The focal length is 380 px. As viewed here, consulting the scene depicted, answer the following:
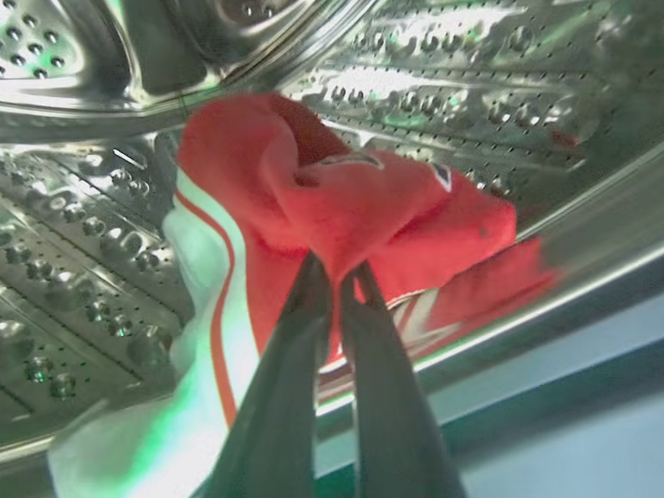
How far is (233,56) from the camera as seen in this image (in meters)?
0.34

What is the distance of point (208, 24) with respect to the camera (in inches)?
12.24

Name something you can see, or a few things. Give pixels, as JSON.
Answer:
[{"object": "drum", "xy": [9, 221]}, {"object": "red garment", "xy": [330, 191]}]

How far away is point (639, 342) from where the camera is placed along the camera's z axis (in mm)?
116

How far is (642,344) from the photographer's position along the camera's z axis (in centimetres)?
11.6
